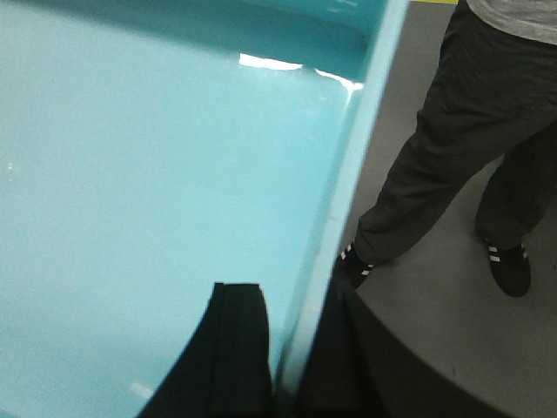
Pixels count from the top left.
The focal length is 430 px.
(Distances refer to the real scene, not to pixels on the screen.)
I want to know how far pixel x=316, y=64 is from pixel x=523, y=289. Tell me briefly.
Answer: The straight-line distance between pixel x=316, y=64 and pixel x=523, y=289 is 128.0 cm.
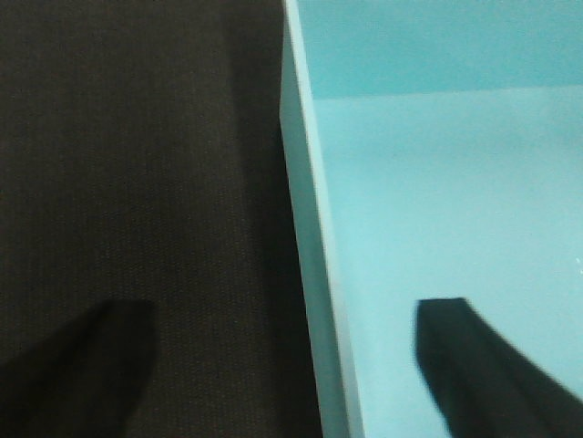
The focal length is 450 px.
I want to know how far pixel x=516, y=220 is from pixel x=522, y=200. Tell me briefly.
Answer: The straight-line distance between pixel x=516, y=220 and pixel x=522, y=200 is 1.3 cm.
